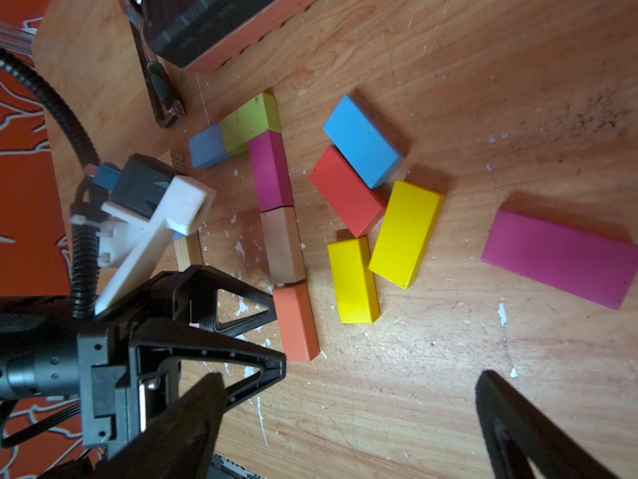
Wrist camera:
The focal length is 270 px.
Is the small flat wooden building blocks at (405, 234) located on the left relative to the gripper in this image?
no
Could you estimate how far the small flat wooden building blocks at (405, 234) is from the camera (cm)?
Its depth is about 17.1cm.
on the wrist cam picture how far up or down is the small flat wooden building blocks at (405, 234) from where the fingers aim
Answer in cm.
Target offset 1.1cm up.
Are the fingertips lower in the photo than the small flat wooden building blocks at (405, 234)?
Yes.
